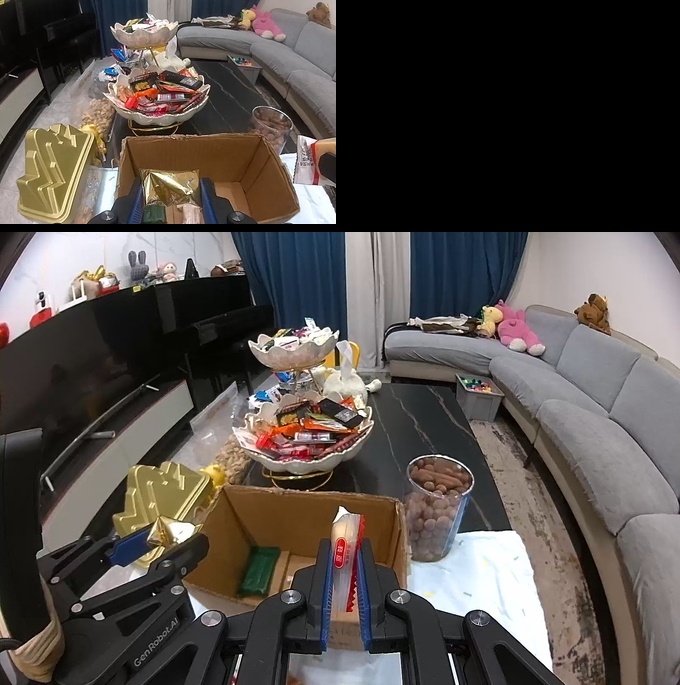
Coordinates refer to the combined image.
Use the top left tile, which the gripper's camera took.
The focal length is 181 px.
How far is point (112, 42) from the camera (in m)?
2.16
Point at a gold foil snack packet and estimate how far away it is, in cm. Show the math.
Pixel: (168, 187)
Opposite edges: (143, 187), (198, 187)
Size in pixels = 198 − 143 = 55 px
Actual size ≈ 3.5 cm
Depth = focal length × actual size / size in pixels = 181 × 3.5 / 55 = 11.5 cm
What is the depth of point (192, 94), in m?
0.44
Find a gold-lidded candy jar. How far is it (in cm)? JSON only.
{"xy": [54, 178], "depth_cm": 23.7}
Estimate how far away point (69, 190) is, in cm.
24.5
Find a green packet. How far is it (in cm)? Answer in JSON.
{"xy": [154, 214], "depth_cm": 30.4}
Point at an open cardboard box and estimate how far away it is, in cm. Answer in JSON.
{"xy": [264, 166], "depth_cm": 27.5}
